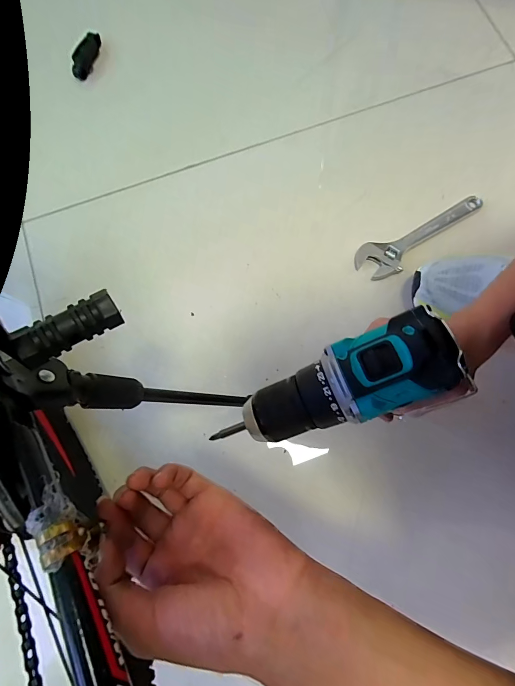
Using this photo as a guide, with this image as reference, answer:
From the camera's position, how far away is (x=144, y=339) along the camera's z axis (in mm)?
454

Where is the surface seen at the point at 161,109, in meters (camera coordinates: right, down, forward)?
(-0.238, -0.582, 0.855)

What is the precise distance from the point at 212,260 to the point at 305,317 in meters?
0.152

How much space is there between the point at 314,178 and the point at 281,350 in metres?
0.270

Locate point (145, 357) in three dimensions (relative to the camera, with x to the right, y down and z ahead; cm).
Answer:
(-14.3, 1.9, 44.1)

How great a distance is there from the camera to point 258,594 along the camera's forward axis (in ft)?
0.561

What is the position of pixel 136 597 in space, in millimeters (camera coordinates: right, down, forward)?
(-60, 127, 171)

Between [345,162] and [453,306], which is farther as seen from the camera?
[345,162]

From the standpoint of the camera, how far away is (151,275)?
48.4cm

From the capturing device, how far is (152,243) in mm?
492

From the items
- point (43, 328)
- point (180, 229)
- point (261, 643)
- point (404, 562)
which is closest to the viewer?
point (261, 643)

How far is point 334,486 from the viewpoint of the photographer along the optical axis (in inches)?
16.66

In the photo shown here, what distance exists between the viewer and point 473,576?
385 mm

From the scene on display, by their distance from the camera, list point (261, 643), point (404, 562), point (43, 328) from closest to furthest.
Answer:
point (261, 643)
point (43, 328)
point (404, 562)

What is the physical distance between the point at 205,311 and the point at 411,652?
384 millimetres

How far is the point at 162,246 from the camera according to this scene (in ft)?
1.608

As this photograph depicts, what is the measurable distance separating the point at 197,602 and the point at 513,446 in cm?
43.6

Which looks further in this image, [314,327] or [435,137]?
[435,137]

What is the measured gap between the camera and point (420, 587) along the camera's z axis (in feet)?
1.243

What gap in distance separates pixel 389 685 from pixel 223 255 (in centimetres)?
44.0

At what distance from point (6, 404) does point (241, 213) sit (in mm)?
396

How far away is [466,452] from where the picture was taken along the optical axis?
43.3 cm
